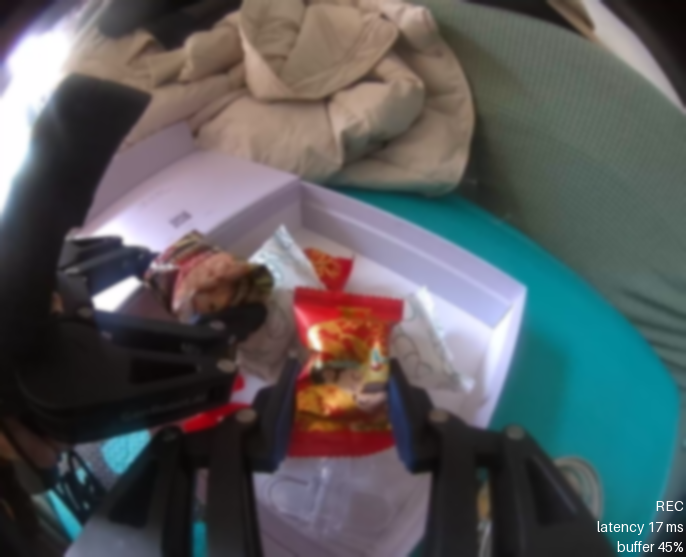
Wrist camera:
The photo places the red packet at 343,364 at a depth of 10 cm.
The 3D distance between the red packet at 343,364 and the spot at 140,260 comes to 14 cm.
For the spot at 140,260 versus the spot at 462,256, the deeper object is the spot at 462,256.
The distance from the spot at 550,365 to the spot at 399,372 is 18 cm.
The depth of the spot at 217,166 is 25 cm.
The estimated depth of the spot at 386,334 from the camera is 11 cm.
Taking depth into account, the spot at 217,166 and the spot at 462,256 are 27 cm apart.
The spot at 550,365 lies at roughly 17 cm from the camera.
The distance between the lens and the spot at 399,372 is 10 cm.
